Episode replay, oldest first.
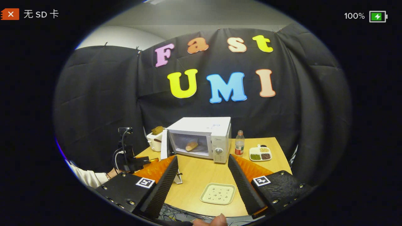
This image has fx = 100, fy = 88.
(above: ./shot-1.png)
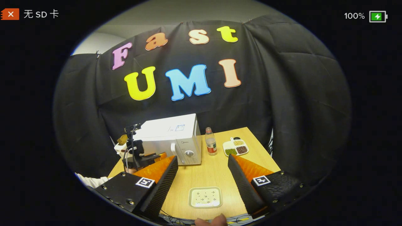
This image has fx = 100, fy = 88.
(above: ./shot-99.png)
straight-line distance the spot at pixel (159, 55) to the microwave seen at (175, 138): 811 mm
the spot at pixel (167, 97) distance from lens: 822 mm
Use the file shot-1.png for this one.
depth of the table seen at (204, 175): 473 mm
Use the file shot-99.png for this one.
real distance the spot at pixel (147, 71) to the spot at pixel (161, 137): 684 mm
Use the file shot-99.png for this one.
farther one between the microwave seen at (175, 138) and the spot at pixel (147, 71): The spot at pixel (147, 71)
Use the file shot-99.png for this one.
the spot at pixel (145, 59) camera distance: 687 mm
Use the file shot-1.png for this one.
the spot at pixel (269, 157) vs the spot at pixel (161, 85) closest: The spot at pixel (269, 157)
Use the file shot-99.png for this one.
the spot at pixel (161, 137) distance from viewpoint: 465 mm
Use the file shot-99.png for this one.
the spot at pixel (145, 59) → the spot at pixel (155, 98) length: 433 mm
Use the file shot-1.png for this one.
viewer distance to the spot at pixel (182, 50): 875 mm
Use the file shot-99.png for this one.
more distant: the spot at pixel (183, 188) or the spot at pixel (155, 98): The spot at pixel (155, 98)
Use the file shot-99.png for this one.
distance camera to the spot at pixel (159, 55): 691 mm
